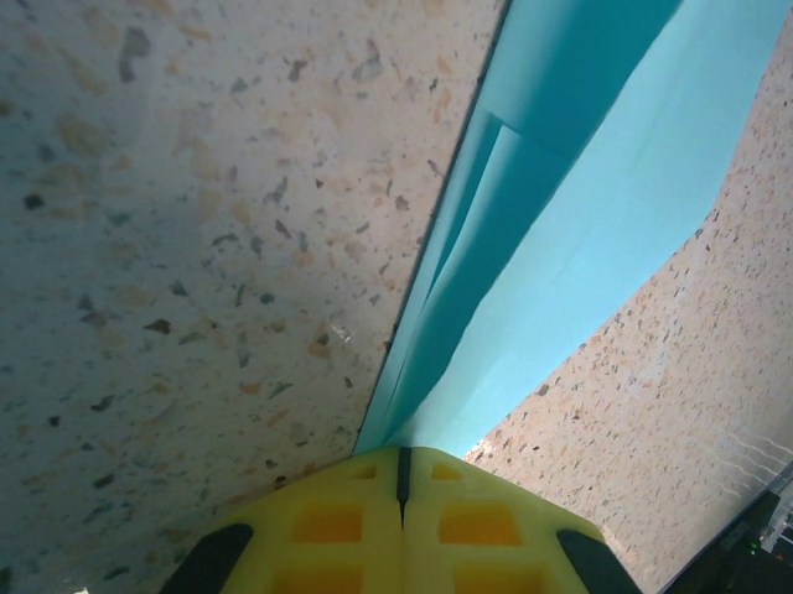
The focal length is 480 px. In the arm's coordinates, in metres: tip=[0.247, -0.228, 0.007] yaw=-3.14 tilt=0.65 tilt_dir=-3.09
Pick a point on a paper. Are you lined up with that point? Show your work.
Paper: at (612, 108)
Where the gripper would land if it went straight down: (396, 467)
Offset right in the picture ≈ 0.051 m
Offset up in the picture ≈ 0.064 m
Picture right, in the arm's axes = (cos(yaw), sin(yaw)) = (cos(-3.14), sin(-3.14)) = (-1.000, -0.002)
Picture up, in the arm's axes = (-sin(yaw), cos(yaw)) = (0.002, -1.000)
Move = offset right × picture right + offset up × picture up = 0.051 × (-1.000, -0.002) + 0.064 × (0.002, -1.000) = (-0.051, -0.064) m
New position = tip + move = (0.247, -0.228) + (-0.051, -0.064) = (0.196, -0.292) m
Distance to move = √((-0.051)² + (-0.064)²) = 0.082 m
Lined up (within 0.02 m)? 0.082 ≥ 0.02, so no
